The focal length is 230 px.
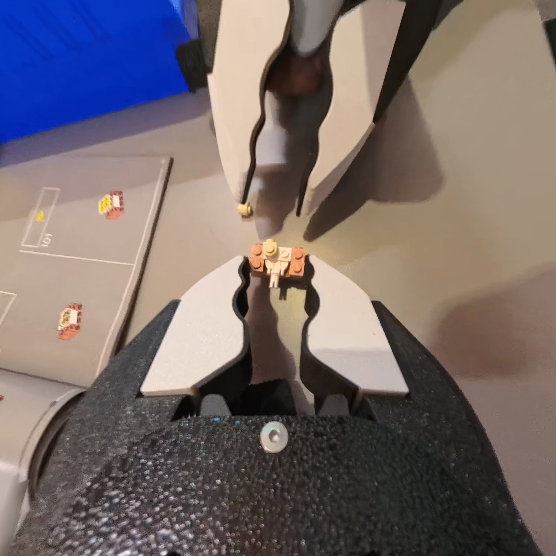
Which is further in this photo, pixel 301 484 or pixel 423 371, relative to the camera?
pixel 423 371

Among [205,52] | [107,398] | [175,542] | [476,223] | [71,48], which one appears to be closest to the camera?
[175,542]

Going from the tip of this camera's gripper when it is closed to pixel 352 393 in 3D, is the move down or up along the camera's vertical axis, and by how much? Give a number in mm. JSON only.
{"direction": "down", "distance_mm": 42}

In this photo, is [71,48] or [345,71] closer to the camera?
[345,71]

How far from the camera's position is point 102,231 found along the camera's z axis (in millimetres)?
187

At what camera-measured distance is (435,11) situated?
94 mm

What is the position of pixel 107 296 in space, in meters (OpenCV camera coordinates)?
(-0.125, 0.013, 0.171)

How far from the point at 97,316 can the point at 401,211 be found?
0.222m

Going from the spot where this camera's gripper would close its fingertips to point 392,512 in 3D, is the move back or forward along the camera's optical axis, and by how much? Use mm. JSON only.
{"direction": "back", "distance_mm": 103}

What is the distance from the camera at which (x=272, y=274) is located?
0.133 metres

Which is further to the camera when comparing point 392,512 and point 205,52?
point 205,52

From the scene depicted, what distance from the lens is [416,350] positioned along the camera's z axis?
0.238ft

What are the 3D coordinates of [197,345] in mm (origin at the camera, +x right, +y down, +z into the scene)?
(-25, 21, 73)

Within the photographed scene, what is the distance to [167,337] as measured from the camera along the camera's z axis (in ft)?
0.250

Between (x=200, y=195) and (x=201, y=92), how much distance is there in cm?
10.2

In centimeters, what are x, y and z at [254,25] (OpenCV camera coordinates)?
(-1.0, -10.3, 9.5)

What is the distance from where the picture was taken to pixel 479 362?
0.413 ft

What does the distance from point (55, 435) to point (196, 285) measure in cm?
12.9

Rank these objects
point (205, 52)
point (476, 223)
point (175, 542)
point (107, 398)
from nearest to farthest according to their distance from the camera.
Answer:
1. point (175, 542)
2. point (107, 398)
3. point (205, 52)
4. point (476, 223)

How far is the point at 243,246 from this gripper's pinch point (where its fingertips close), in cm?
3.5

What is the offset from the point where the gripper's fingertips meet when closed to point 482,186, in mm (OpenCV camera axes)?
(128, -46, 2)

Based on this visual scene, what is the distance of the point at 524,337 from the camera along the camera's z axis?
0.409 ft

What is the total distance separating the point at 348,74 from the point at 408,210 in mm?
85

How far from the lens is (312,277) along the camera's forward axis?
110 millimetres

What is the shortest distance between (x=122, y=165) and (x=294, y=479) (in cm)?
24.8

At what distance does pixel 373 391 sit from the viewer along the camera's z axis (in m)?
0.062
